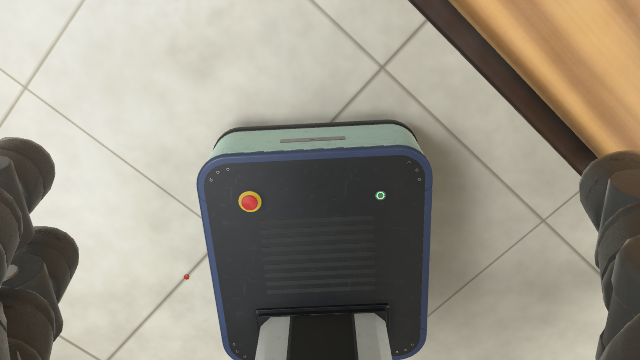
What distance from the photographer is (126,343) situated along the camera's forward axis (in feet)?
4.878

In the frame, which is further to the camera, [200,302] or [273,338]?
[200,302]

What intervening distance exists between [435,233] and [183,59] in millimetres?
791

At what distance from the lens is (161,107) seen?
120.1 centimetres

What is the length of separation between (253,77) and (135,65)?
280 millimetres

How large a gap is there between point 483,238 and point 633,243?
131.6 centimetres

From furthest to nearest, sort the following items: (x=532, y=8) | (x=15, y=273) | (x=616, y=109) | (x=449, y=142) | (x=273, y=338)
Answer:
(x=449, y=142) > (x=273, y=338) > (x=616, y=109) > (x=532, y=8) > (x=15, y=273)

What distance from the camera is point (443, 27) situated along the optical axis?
0.403 metres

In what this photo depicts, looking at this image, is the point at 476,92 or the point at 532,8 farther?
the point at 476,92

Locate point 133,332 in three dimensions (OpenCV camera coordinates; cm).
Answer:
(-56.1, 45.8, 147.1)

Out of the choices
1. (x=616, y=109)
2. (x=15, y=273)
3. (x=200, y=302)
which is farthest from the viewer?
(x=200, y=302)

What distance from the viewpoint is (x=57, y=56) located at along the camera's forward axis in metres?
1.154

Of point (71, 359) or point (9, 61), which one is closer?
point (9, 61)

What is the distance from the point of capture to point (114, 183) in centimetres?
128.1

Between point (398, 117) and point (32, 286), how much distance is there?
1128 millimetres

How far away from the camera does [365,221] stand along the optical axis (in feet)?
3.379

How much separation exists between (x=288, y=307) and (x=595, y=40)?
35.17 inches

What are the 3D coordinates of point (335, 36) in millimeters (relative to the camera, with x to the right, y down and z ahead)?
(36, -333, 1135)

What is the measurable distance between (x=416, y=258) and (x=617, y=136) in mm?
705

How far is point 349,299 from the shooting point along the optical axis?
1.107 meters

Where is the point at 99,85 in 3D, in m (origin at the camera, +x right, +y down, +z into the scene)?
(-0.532, -0.228, 1.181)

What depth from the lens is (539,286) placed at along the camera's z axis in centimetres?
140.2

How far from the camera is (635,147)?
39.5cm
